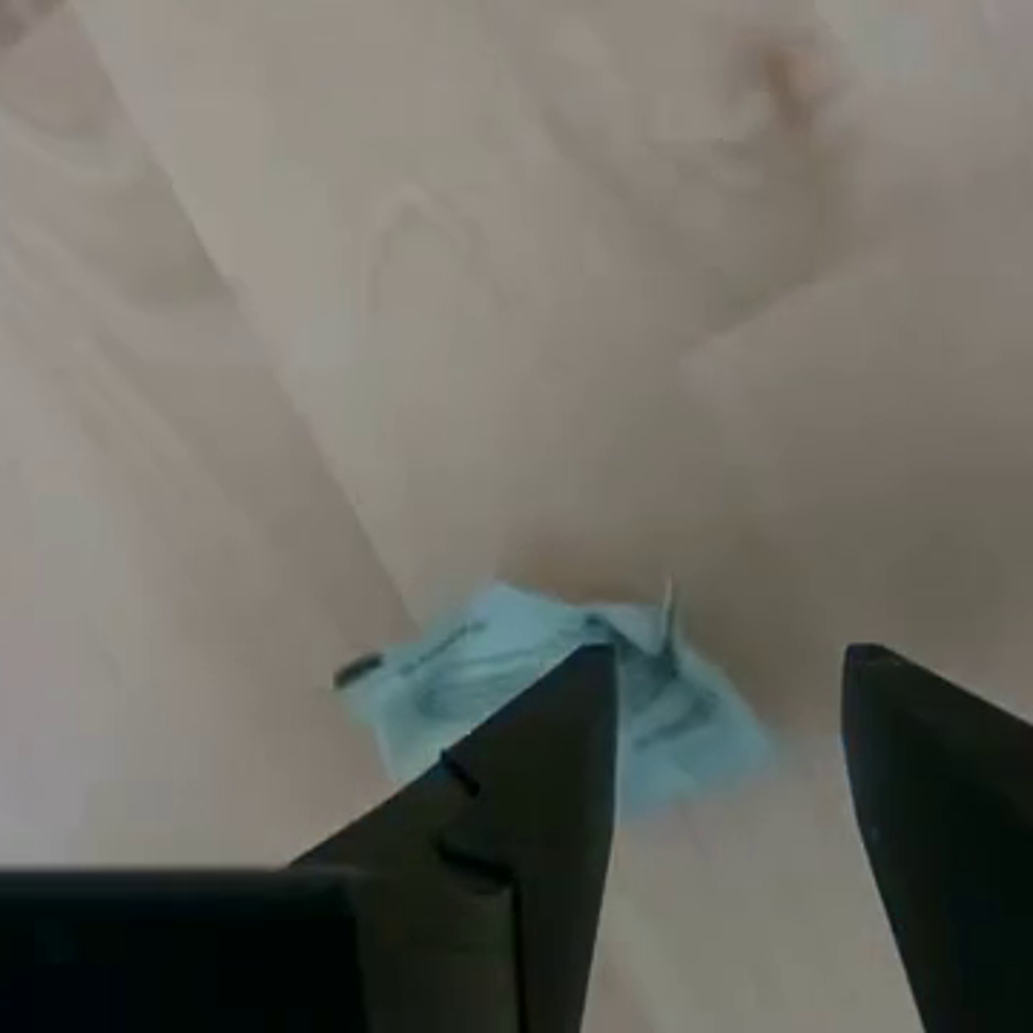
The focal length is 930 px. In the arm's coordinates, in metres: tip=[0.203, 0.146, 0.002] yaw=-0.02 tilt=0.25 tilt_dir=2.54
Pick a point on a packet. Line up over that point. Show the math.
Packet: pixel (466, 667)
Where the gripper would land: (739, 637)
Error right in the picture ≈ -0.038 m
Error up in the picture ≈ -0.007 m
Picture right, in the arm's axes = (cos(yaw), sin(yaw)) = (cos(-0.02), sin(-0.02)) = (1.000, -0.020)
Picture up, in the arm's axes = (-sin(yaw), cos(yaw)) = (0.020, 1.000)
Move = error right · picture right + error up · picture up = -0.038 · (1.000, -0.020) + (-0.007) · (0.020, 1.000) = (-0.038, -0.006) m
New position = tip + move = (0.203, 0.146) + (-0.038, -0.006) = (0.165, 0.140) m
Distance to move = √((-0.038)² + (-0.006)²) = 0.038 m
Already lined up (within 0.02 m)? 0.038 ≥ 0.02, so no
